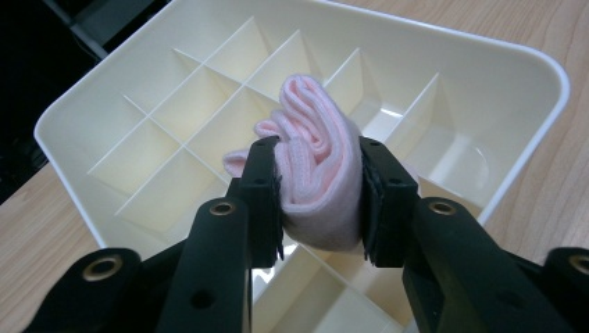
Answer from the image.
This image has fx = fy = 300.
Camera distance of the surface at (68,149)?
approximately 24.8 centimetres
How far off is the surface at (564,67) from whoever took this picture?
approximately 20.7 centimetres
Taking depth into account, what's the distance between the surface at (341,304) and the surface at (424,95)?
approximately 13.2 centimetres
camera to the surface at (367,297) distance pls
approximately 17.0 centimetres
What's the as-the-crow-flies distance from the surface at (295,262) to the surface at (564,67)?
approximately 22.8 centimetres
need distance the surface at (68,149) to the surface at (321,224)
approximately 25.3 centimetres
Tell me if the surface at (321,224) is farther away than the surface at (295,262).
no
